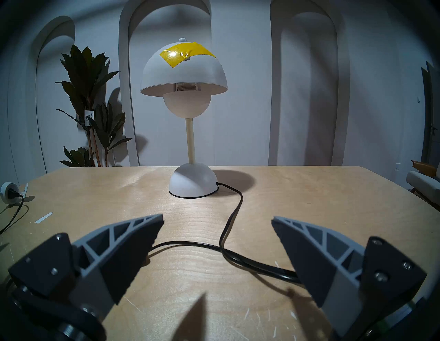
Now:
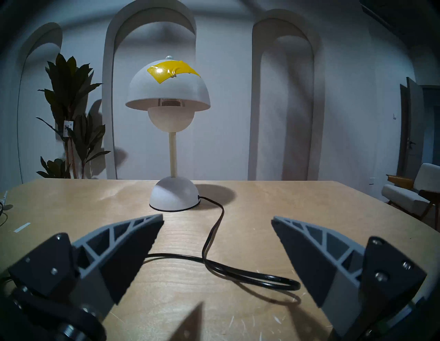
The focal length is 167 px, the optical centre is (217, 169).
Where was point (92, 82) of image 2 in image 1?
[109, 71]
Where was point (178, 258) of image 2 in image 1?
[196, 246]
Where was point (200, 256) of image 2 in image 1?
[217, 244]
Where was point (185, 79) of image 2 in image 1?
[199, 61]
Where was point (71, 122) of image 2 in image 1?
[92, 112]
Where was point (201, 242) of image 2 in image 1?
[219, 230]
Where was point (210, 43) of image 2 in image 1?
[226, 23]
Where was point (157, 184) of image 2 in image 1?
[176, 171]
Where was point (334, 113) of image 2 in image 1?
[360, 93]
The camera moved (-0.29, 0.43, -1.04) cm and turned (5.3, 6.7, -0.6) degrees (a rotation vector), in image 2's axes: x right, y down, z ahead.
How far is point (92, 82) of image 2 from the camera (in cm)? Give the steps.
Same point in image 1: (109, 71)
Lens distortion: too large to triangulate
Depth ≈ 137.0 cm
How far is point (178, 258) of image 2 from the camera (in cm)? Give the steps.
Same point in image 1: (196, 246)
Lens distortion: small
Without the rotation = (196, 246) rotated by (-5.3, -6.7, 0.6) degrees = (173, 267)
Disparity in y = 267 - 258 = 9 px, too small to triangulate
Depth ≈ 22.6 cm
